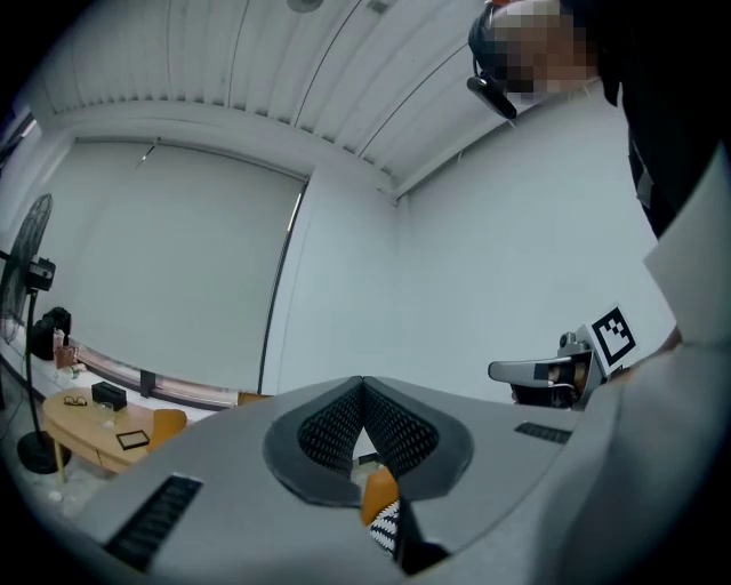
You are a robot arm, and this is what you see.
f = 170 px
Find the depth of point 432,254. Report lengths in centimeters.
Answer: 135.9 cm, roughly.
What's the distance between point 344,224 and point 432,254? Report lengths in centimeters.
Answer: Straight line: 78.0 cm.
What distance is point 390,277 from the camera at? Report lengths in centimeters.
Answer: It's 156.0 cm away.
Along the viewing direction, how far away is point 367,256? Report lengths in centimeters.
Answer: Close to 147.2 cm.
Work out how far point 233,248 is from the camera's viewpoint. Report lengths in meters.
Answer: The camera is 1.080 m from point 233,248.
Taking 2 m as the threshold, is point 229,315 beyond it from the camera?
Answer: nope
